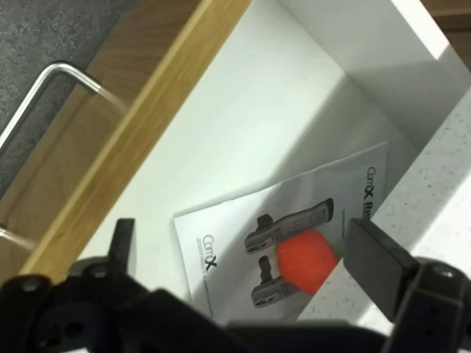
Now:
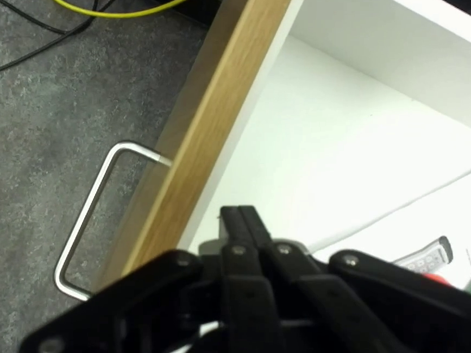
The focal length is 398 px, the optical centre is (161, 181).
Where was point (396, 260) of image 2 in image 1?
[185, 143]
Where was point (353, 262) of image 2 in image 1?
on the gripper
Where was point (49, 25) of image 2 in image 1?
out of view
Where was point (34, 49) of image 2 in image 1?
out of view
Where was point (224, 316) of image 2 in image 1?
on the gripper
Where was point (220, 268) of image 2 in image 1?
on the gripper
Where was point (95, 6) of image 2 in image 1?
out of view
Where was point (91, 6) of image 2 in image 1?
out of view
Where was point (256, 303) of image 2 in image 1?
on the gripper
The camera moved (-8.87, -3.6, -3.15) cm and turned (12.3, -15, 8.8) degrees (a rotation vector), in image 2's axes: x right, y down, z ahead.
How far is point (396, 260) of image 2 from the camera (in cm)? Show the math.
In image 1: (185, 143)
Lens distortion: small
Without the rotation = (185, 143) rotated by (-12.3, 15, -8.8) degrees = (294, 217)
Parallax in x = 294 - 396 = -102 px
Pixels from centre = 294 - 161 = 133 px
Depth = (focal length × move right - pixels from centre × move ahead) / parallax = (398 × (-8.87) - 133 × (-3.15)) / (-102) = (-3530.26 - (-418.95)) / (-102) = -3111.31 / (-102) = 30.5 cm
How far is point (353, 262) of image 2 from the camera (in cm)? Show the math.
In image 1: it moves with the camera, so can't triangulate
Depth ≈ 11.8 cm
